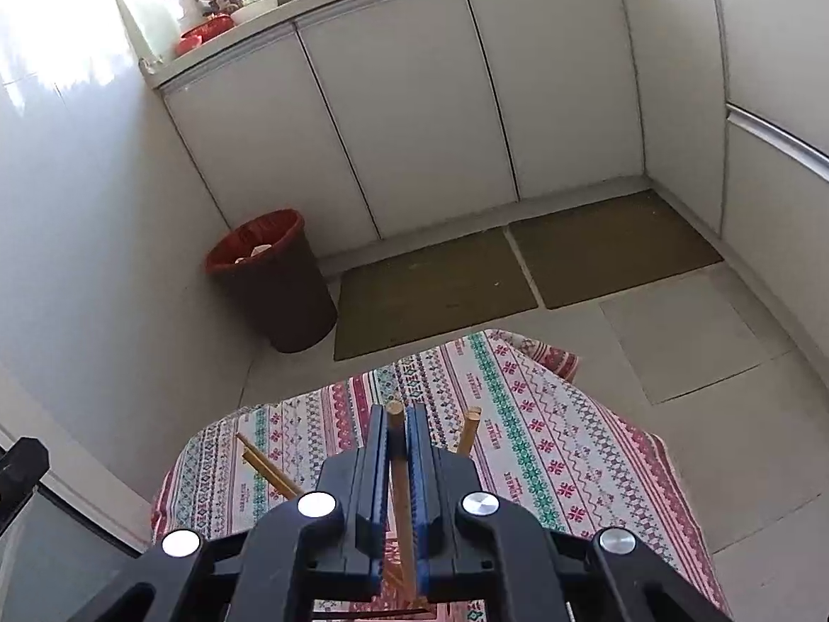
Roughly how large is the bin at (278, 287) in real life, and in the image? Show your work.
Actual size ~ 36.2 cm
Opposite edges: (247, 223), (293, 352)
Size in the image = sqrt((293 - 247)**2 + (352 - 223)**2) = 137 px
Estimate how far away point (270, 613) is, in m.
0.05
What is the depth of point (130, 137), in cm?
78.1
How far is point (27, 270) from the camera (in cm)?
47.6
